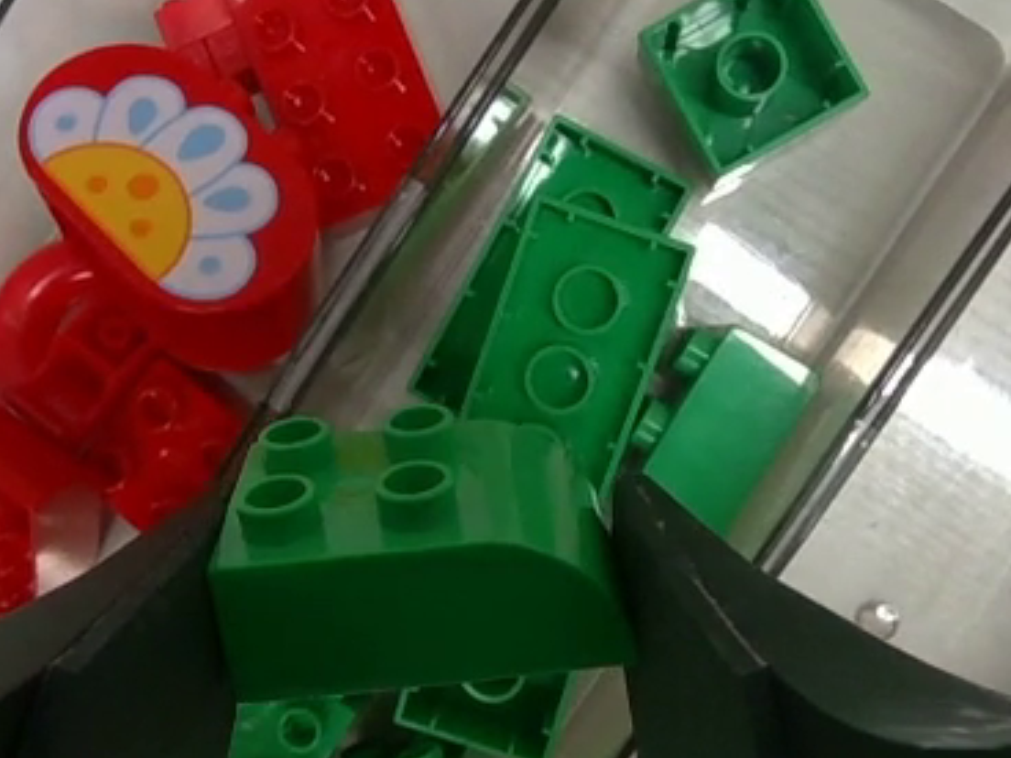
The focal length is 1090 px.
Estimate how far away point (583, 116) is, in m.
0.23
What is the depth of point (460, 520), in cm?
12.1
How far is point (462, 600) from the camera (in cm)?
11.9
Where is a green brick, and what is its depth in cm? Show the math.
Location: (751, 64)
Edges: (677, 107), (827, 22)
Size in the image = √((827 - 677)² + (107 - 22)²) = 172 px
Actual size ≈ 3.1 cm
Distance = focal length · actual size / size in the image = 1090 · 3.1 / 172 = 19.6 cm
